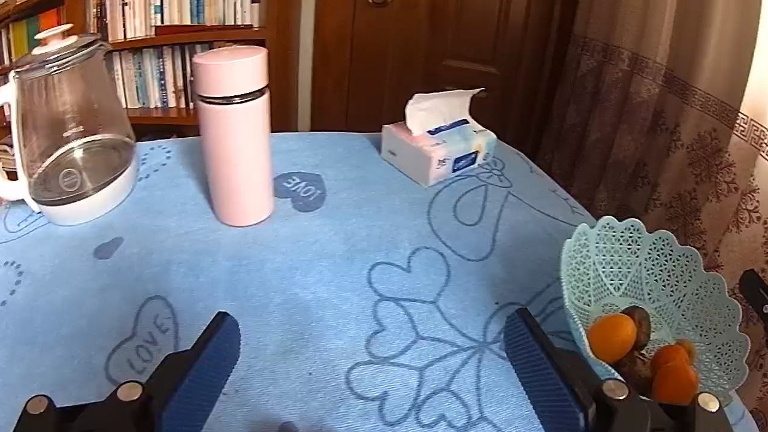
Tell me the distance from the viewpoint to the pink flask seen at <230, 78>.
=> 10.2 in
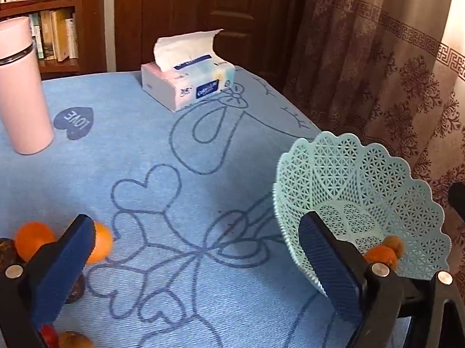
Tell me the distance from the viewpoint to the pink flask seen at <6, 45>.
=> 7.8 in
